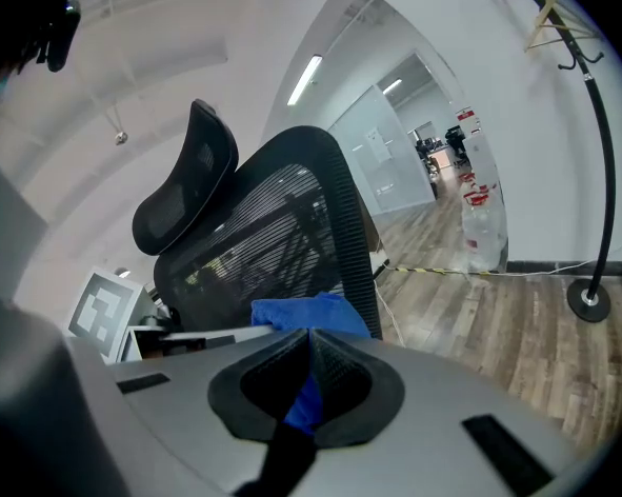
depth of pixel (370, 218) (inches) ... 64.1
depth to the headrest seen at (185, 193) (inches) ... 9.4
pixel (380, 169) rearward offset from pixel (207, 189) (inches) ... 105.7
